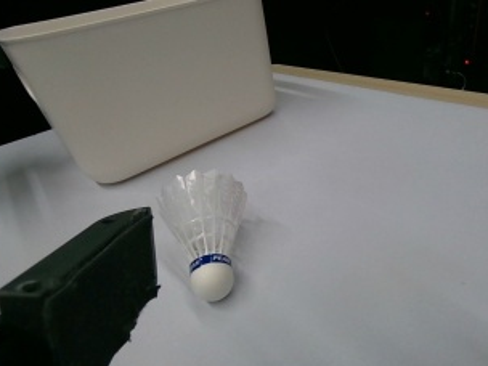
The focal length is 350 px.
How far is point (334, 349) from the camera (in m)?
0.177
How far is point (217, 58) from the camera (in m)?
0.370
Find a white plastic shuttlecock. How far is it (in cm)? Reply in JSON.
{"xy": [201, 201], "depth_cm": 23.0}
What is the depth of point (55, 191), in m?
0.374
